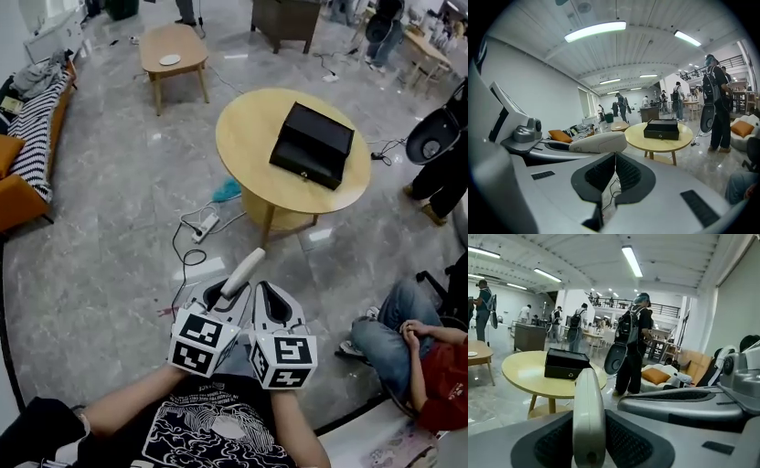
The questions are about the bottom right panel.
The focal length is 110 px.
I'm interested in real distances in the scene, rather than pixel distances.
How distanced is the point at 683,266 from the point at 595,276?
3.04 metres

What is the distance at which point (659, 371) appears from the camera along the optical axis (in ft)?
8.34

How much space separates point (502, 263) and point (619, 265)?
3.96 metres

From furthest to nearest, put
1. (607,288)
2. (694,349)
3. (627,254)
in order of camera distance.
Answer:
(607,288), (694,349), (627,254)

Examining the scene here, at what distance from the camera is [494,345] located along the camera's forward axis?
227.8cm

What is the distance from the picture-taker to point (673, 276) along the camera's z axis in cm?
319.1

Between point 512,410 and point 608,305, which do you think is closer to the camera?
point 512,410

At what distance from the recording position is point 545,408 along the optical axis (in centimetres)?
81.4

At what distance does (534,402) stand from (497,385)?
1.11 meters

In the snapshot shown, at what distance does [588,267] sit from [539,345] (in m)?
3.01

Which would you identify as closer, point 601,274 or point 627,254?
point 627,254

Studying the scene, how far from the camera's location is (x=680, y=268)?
2.65 m

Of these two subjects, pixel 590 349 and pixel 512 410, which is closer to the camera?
pixel 512 410

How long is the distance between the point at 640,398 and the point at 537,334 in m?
2.92

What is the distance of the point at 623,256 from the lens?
263.7cm

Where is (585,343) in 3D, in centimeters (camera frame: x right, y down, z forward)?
(-106.0, -30.7, 422.3)

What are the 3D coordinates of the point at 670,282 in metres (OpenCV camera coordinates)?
(2.024, -2.323, 3.628)

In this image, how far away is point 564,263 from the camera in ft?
9.75

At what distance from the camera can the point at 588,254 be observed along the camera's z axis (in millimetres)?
2617

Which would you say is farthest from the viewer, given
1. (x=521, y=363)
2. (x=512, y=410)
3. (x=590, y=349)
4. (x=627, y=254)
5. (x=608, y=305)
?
(x=608, y=305)

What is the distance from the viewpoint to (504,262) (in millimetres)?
2295

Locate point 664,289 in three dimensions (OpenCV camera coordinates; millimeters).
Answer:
(1862, -2165, 3854)

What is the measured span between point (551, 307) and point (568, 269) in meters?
2.50
